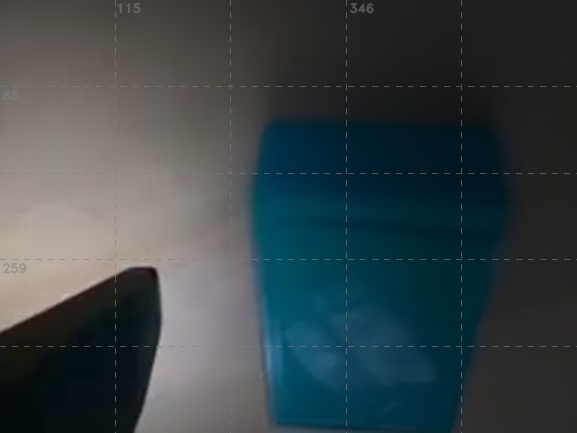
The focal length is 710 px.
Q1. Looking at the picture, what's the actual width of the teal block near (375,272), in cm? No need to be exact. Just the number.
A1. 3

